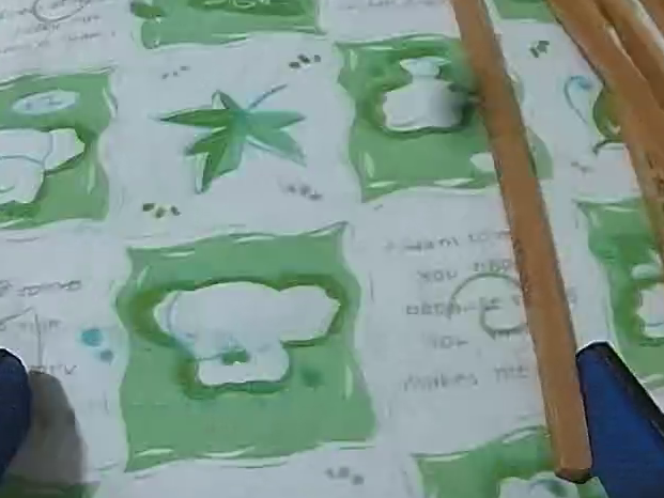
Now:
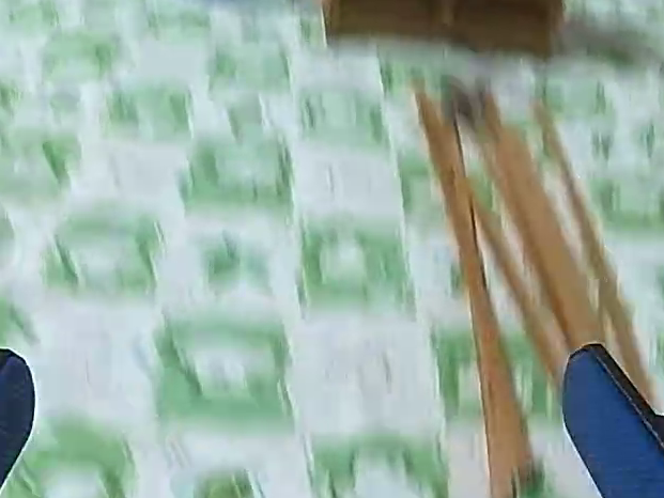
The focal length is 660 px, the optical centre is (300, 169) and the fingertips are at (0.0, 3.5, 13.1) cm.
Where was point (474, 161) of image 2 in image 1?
out of view
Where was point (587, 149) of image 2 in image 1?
out of view
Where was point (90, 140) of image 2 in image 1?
out of view
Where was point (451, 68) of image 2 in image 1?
out of view
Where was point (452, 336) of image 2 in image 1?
[619, 215]
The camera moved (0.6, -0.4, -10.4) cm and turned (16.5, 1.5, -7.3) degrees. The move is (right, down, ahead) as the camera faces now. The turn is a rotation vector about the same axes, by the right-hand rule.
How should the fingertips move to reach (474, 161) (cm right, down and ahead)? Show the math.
Same point in image 1: out of view, so can't triangulate
Depth ~ 30.3 cm
Right of the camera ~ 8.2 cm
Down from the camera ~ -0.4 cm
Offset = (right, down, depth) - fingertips = (8.2, -0.4, 30.3) - (0.0, 3.5, 13.1) = (8.2, -3.9, 17.2) cm
Between the fingers? no
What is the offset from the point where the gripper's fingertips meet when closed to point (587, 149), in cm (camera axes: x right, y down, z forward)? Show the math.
Same point in image 1: out of view, so can't triangulate
Depth ~ 31.9 cm
Right of the camera ~ 14.9 cm
Down from the camera ~ -1.1 cm
Offset = (right, down, depth) - fingertips = (14.9, -1.1, 31.9) - (0.0, 3.5, 13.1) = (14.9, -4.6, 18.8) cm
Between the fingers? no
